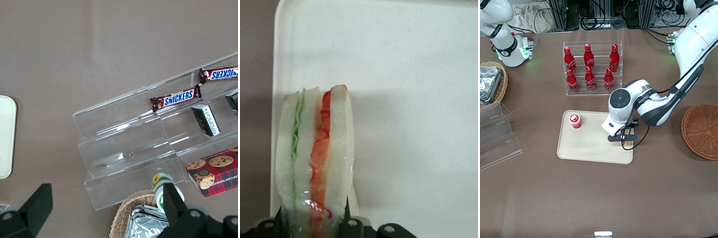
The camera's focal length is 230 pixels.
Operator: The tray at <440, 89> to the spot at pixel <390, 178>, how far? Round it. Say it as you would aloud.
Robot: nine centimetres
Operator: Estimate how far from the lens the sandwich at <313, 165> is. Round it. Say it as you would aloud.
Robot: thirteen centimetres
Operator: The spot at pixel <279, 149> nearer to the lens than the tray at <440, 89>? Yes or no?
Robot: yes
Operator: From this vantage point, how far off is the spot at pixel <262, 48>? Round it. Say it as you would aloud.
Robot: twenty centimetres
Operator: How much distance separates the camera from the spot at pixel <256, 115>? Round it. Say it as you would aloud.
Robot: twenty-one centimetres
Operator: Any idea how far the sandwich at <313, 165> is from the spot at pixel <409, 183>? Round it. Say it as you would aloud.
Robot: twelve centimetres
Operator: distance camera the spot at pixel <409, 183>
Round it. Say it as you would aloud.
Robot: twenty-two centimetres
Operator: Tell me how far into the scene the spot at pixel <390, 178> sits, measured from the camera. Round it. Say it as you would aloud.
Robot: twenty-two centimetres
